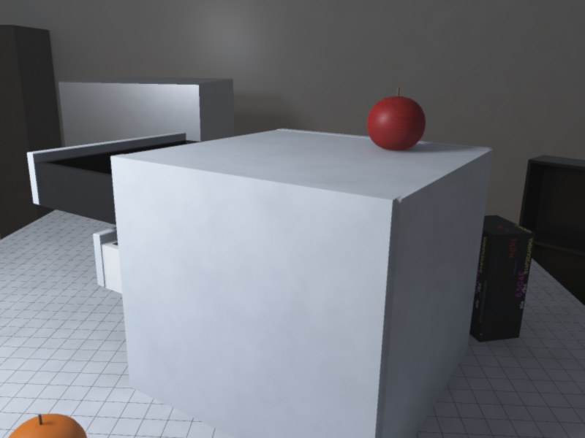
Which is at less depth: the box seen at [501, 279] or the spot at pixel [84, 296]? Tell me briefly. The box seen at [501, 279] is closer.
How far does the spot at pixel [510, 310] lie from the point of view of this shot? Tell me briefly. 71.7 cm from the camera.
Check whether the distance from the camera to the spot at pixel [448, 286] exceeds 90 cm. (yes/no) No.
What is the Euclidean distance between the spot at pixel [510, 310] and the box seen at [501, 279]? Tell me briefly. Just about 5.2 cm.
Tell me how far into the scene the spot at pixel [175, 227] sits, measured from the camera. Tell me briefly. It's about 50.3 cm away.
